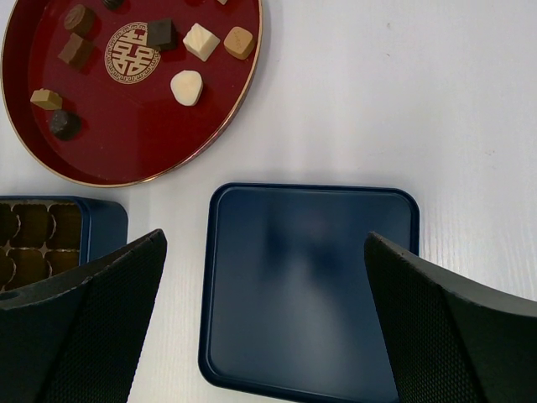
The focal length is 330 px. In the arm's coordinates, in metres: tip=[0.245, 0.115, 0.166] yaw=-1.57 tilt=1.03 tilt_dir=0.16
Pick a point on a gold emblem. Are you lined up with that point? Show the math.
Gold emblem: pixel (131, 62)
Spot straight below the gripper: (308, 243)
Error right in the image ~ -0.189 m
Error up in the image ~ 0.193 m
Image right, in the arm's axes = (cos(yaw), sin(yaw)) = (cos(-1.57), sin(-1.57)) = (0.001, -1.000)
Image up, in the arm's axes = (-sin(yaw), cos(yaw)) = (1.000, 0.001)
Move = error right * image right + error up * image up = -0.189 * (0.001, -1.000) + 0.193 * (1.000, 0.001) = (0.193, 0.189) m
New position = tip + move = (0.245, 0.115) + (0.193, 0.189) = (0.438, 0.304) m
Length of the move = sqrt(0.193**2 + 0.189**2) = 0.270 m
Lined up (within 0.02 m)? 0.270 >= 0.02, so no
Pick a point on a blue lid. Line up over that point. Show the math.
Blue lid: pixel (291, 332)
Spot straight below the gripper: (308, 243)
Error right in the image ~ -0.017 m
Error up in the image ~ -0.078 m
Image right, in the arm's axes = (cos(yaw), sin(yaw)) = (cos(-1.57), sin(-1.57)) = (0.001, -1.000)
Image up, in the arm's axes = (-sin(yaw), cos(yaw)) = (1.000, 0.001)
Move = error right * image right + error up * image up = -0.017 * (0.001, -1.000) + (-0.078) * (1.000, 0.001) = (-0.078, 0.017) m
New position = tip + move = (0.245, 0.115) + (-0.078, 0.017) = (0.167, 0.132) m
Length of the move = sqrt((-0.078)**2 + 0.017**2) = 0.080 m
Lined up to begin with (within 0.02 m)? 0.080 >= 0.02, so no
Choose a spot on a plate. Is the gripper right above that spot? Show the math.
Plate: pixel (137, 134)
Spot straight below the gripper: (308, 243)
Error right in the image ~ -0.178 m
Error up in the image ~ 0.112 m
Image right, in the arm's axes = (cos(yaw), sin(yaw)) = (cos(-1.57), sin(-1.57)) = (0.001, -1.000)
Image up, in the arm's axes = (-sin(yaw), cos(yaw)) = (1.000, 0.001)
Move = error right * image right + error up * image up = -0.178 * (0.001, -1.000) + 0.112 * (1.000, 0.001) = (0.112, 0.178) m
New position = tip + move = (0.245, 0.115) + (0.112, 0.178) = (0.357, 0.293) m
Length of the move = sqrt(0.112**2 + 0.178**2) = 0.210 m
Lined up (within 0.02 m)? 0.210 >= 0.02, so no
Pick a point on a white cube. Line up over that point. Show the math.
White cube: pixel (200, 41)
Spot straight below the gripper: (308, 243)
Error right in the image ~ -0.102 m
Error up in the image ~ 0.196 m
Image right, in the arm's axes = (cos(yaw), sin(yaw)) = (cos(-1.57), sin(-1.57)) = (0.001, -1.000)
Image up, in the arm's axes = (-sin(yaw), cos(yaw)) = (1.000, 0.001)
Move = error right * image right + error up * image up = -0.102 * (0.001, -1.000) + 0.196 * (1.000, 0.001) = (0.196, 0.102) m
New position = tip + move = (0.245, 0.115) + (0.196, 0.102) = (0.441, 0.217) m
Length of the move = sqrt(0.196**2 + 0.102**2) = 0.221 m
Lined up to begin with (within 0.02 m)? 0.221 >= 0.02, so no
